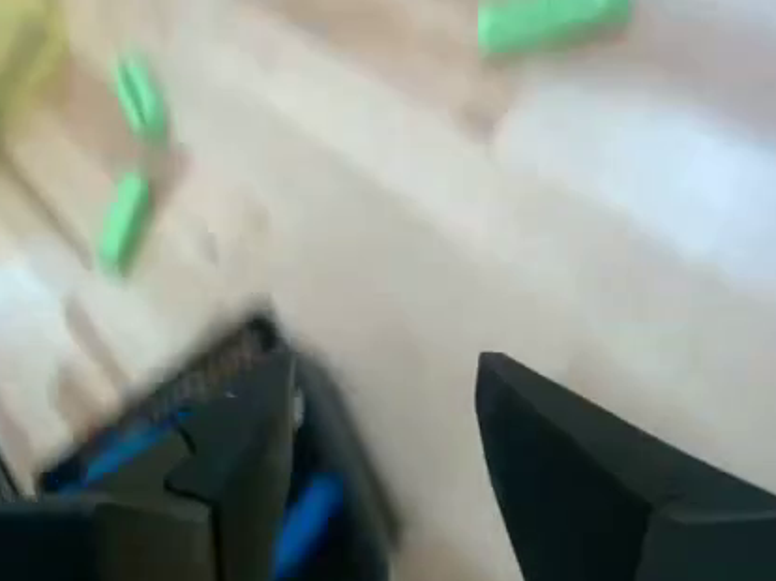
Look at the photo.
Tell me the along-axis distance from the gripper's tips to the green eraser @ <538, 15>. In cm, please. 17.5
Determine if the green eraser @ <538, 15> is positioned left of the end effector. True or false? False.
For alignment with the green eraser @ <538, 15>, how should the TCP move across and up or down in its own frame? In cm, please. right: 7.6, up: 6.7
